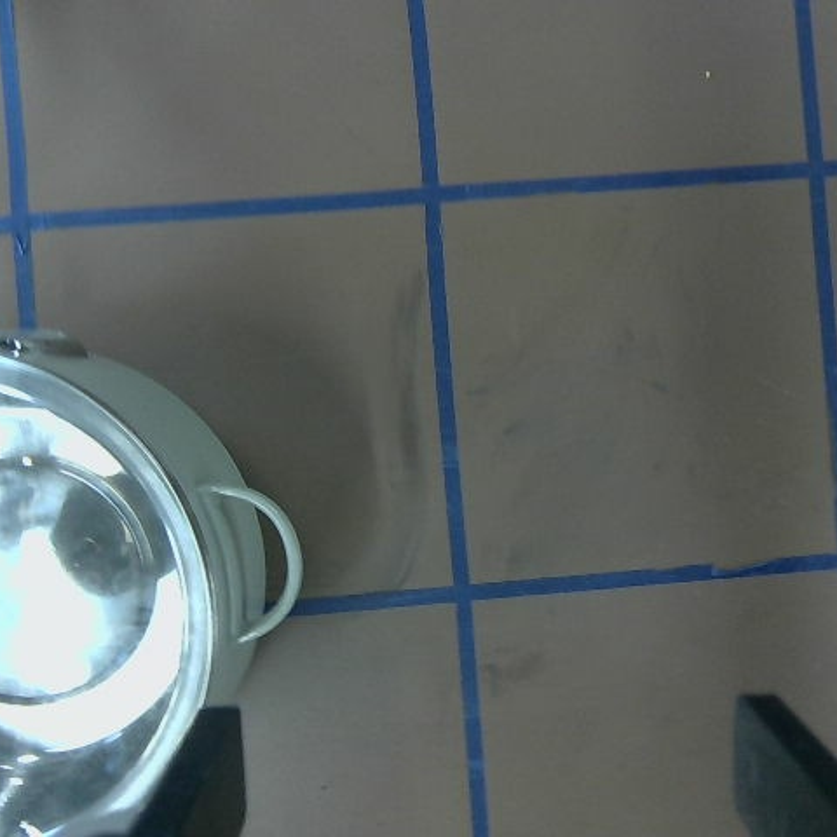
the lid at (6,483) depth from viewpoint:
42 centimetres
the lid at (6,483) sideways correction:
Left by 23 centimetres
